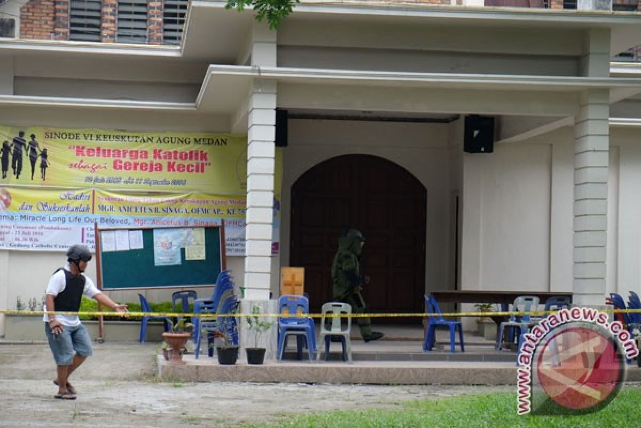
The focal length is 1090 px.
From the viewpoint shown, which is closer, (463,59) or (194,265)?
(463,59)

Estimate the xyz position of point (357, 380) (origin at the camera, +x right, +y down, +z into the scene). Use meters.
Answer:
(0.49, 2.18, 14.36)

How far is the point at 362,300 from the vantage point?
1659 cm

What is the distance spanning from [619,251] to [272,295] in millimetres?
6607

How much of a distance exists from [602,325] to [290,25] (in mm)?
5835

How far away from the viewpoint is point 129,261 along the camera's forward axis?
18281mm

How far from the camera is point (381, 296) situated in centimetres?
2094

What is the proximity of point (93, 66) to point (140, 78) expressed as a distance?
827 millimetres

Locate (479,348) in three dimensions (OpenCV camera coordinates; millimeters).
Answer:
(2483, 2091, 17062)

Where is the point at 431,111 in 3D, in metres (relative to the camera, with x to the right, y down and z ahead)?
(1.60, -1.47, 15.73)

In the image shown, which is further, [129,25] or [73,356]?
[129,25]

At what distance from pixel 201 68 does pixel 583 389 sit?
9.19m

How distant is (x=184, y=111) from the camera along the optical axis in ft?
60.8

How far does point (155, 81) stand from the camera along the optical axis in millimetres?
18938

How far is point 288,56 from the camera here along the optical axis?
1532cm

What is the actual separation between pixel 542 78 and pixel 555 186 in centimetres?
551

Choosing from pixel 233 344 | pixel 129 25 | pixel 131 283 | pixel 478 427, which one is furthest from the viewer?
pixel 129 25

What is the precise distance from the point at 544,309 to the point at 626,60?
7013 mm

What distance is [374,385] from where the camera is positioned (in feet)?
47.0

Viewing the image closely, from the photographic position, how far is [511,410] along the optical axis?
35.8 ft

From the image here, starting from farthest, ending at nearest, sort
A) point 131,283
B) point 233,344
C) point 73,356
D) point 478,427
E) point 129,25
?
point 129,25
point 131,283
point 233,344
point 73,356
point 478,427

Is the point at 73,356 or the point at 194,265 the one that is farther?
the point at 194,265

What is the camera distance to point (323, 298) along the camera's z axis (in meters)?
20.7
